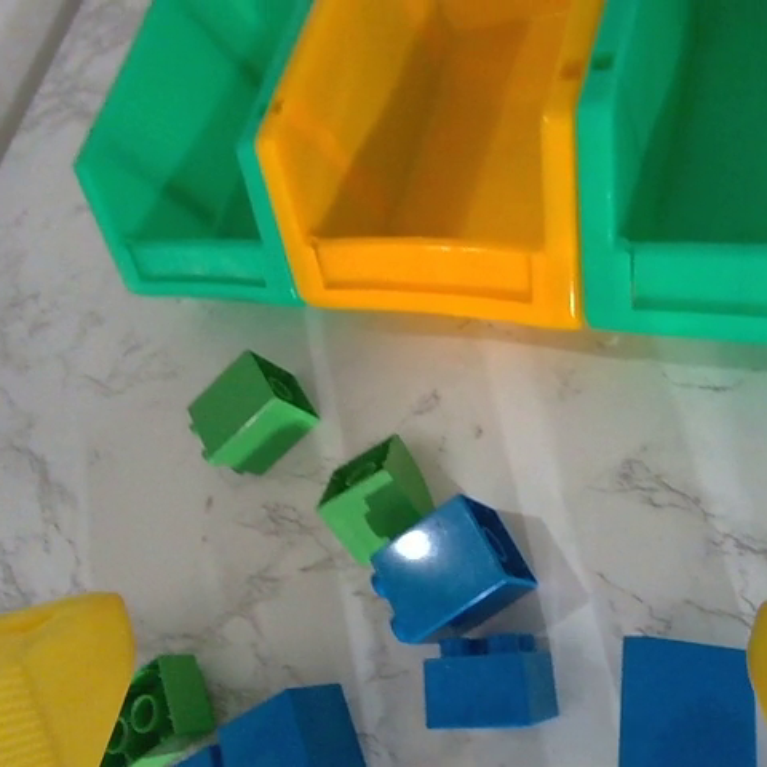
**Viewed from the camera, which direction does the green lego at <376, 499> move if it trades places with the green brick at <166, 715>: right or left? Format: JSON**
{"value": "left"}

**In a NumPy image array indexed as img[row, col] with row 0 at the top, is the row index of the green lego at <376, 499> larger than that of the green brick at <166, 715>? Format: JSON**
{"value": "no"}

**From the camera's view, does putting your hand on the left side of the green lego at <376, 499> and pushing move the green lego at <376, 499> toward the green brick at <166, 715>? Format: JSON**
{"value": "no"}

